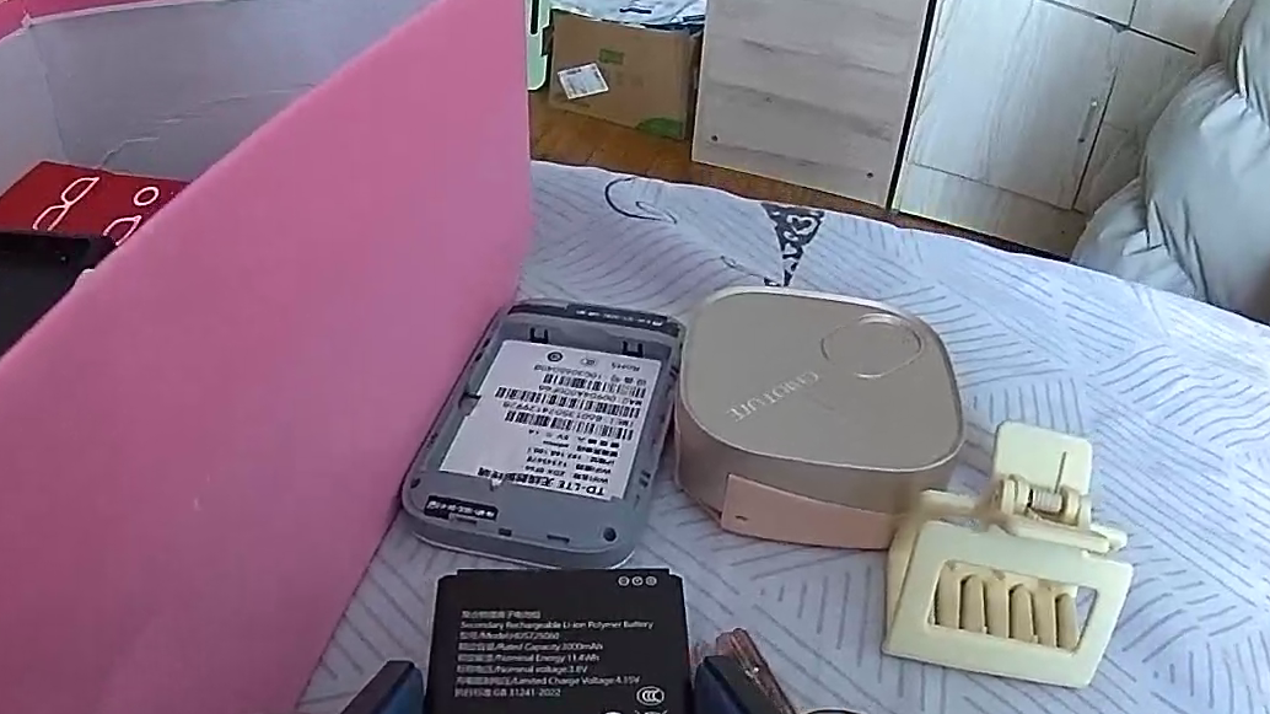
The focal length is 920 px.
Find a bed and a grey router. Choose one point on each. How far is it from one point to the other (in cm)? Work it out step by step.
Bed: pixel (1243, 510), depth ≈ 21.5 cm
Grey router: pixel (543, 430), depth ≈ 23.5 cm
Gap in the image plane ≈ 20.9 cm
Depth gap = 23.5 - 21.5 = 2.0 cm
Distance = √(gap in the image plane² + depth gap²) = √(20.9² + 2.0²) = 21.0 cm
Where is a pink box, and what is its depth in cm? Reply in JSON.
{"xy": [175, 412], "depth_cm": 12.4}
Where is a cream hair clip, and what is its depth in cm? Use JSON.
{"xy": [1004, 578], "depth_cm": 17.5}
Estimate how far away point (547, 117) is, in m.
2.081
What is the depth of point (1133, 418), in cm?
24.8
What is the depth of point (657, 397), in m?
0.244
